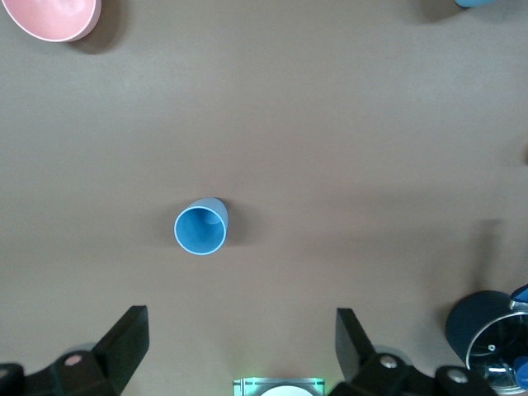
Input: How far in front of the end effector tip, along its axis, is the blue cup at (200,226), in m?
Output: 0.397 m
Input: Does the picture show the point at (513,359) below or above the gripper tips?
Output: below
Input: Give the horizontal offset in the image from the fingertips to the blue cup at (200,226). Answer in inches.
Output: 3.9 in to the left
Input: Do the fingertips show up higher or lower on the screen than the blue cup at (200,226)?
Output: lower
